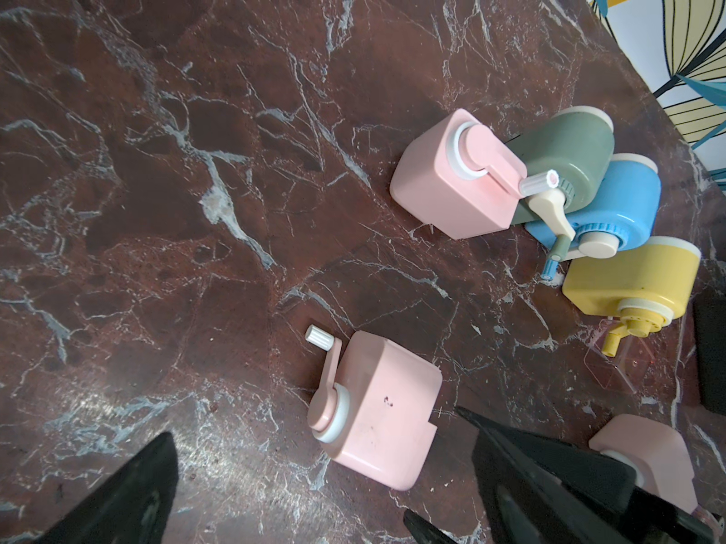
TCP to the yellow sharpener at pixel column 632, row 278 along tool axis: 18 cm
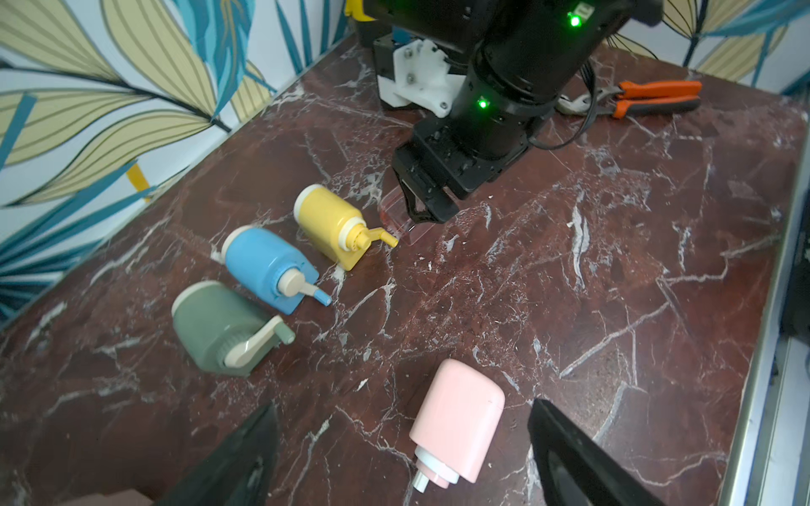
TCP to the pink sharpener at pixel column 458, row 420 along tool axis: 7 cm
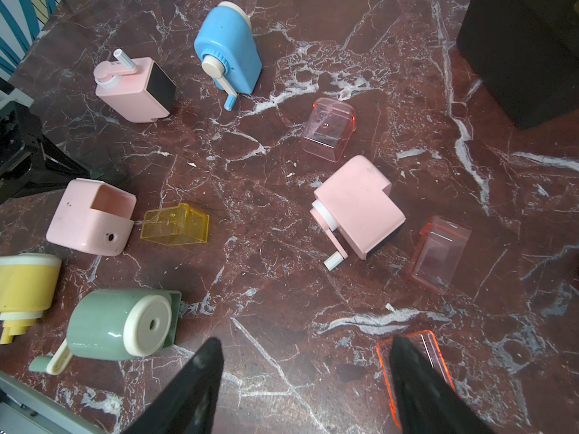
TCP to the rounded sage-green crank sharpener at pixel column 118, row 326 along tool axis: 9 cm
